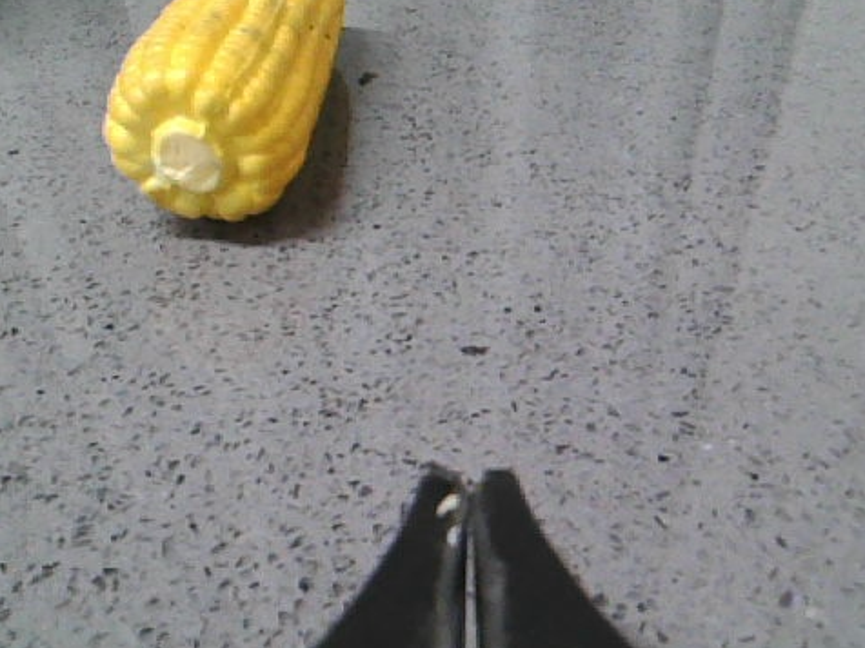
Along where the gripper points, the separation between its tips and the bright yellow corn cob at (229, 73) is 5.0 in.
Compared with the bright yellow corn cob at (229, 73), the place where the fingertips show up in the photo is lower.
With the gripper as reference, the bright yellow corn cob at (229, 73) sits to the left.
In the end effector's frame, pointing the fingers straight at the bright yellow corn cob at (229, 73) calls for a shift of 2.3 in left and 1.7 in up.
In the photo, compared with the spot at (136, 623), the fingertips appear higher.
